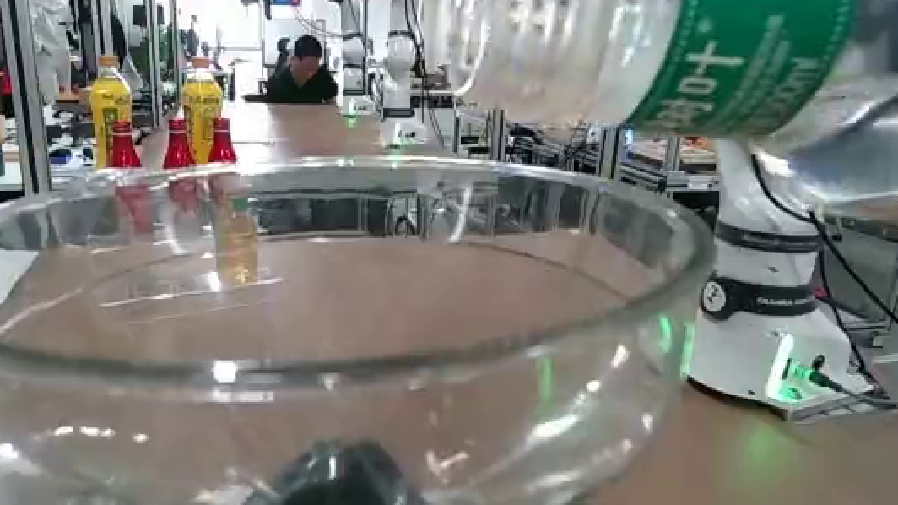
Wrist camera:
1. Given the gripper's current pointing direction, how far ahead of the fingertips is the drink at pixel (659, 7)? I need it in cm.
2.4 centimeters
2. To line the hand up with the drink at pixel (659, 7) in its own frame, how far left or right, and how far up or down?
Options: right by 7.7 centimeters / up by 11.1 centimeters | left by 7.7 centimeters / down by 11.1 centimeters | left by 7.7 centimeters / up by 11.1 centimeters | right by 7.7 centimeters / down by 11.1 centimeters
right by 7.7 centimeters / up by 11.1 centimeters
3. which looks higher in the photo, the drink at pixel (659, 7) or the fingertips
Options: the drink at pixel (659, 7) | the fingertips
the drink at pixel (659, 7)
